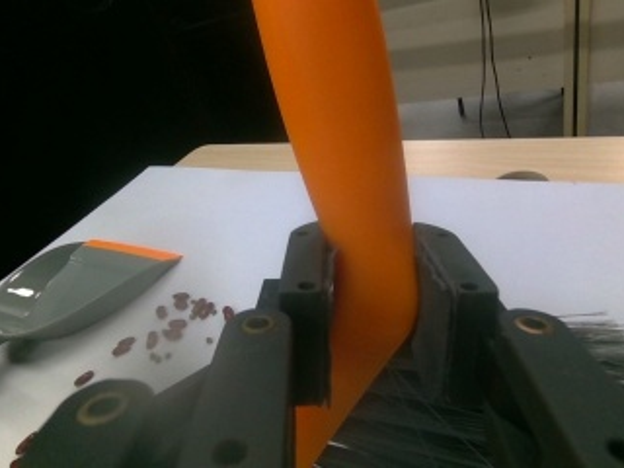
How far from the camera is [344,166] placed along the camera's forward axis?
0.084 metres

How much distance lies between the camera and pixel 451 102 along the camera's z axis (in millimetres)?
1964

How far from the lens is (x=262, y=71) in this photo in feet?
4.757

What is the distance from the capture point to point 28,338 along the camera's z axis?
1.255 feet

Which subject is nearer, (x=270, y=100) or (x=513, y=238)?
(x=513, y=238)

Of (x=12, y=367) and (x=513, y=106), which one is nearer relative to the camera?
(x=12, y=367)

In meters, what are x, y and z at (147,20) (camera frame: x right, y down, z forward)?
(-0.449, -0.584, 1.171)

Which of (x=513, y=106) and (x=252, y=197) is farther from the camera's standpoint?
(x=513, y=106)

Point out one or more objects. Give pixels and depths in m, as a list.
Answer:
- orange handle [357,195]: 0.085 m

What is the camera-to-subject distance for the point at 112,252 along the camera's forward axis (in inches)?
19.18

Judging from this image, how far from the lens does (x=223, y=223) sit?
0.465 meters

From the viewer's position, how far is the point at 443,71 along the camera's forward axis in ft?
4.527

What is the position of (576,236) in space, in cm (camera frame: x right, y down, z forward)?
(18.1, 0.2, 28.1)

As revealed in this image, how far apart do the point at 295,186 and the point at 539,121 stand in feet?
4.740

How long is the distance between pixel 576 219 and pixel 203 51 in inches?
49.70

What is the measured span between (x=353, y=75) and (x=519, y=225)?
10.73 inches

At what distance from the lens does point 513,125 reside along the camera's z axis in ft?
5.256

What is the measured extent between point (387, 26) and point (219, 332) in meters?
1.340
